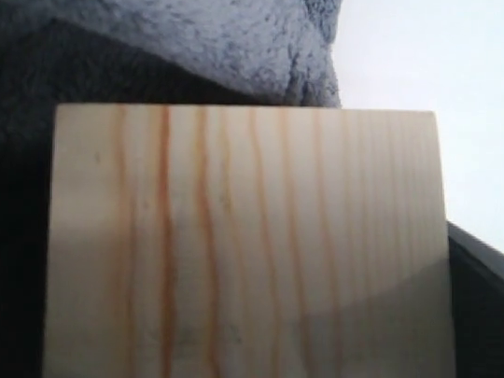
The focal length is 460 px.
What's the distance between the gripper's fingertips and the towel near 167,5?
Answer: 68 millimetres.
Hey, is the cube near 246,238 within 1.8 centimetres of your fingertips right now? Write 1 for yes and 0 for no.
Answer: 0
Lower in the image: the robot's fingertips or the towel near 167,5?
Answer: The robot's fingertips.
